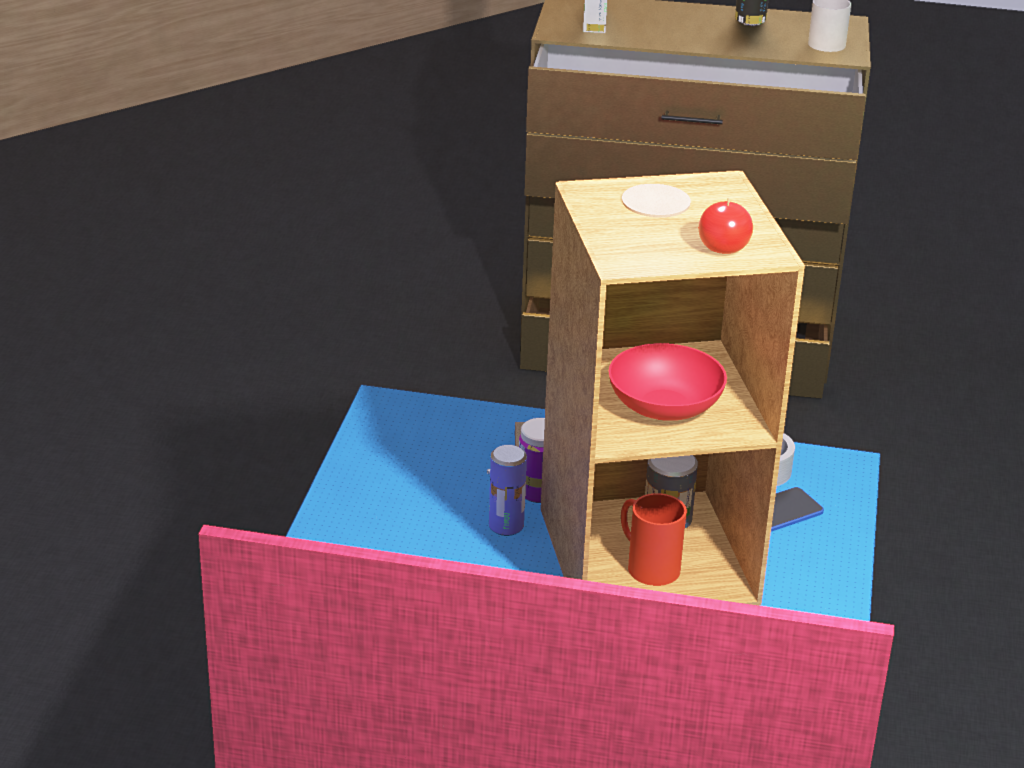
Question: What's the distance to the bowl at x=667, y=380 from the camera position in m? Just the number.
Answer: 2.70

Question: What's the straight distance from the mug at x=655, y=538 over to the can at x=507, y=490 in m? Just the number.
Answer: 0.24

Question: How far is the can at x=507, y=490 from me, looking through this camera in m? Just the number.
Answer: 2.81

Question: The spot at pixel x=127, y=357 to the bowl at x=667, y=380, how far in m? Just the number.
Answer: 2.41

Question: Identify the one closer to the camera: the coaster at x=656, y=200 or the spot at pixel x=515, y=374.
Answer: coaster at x=656, y=200

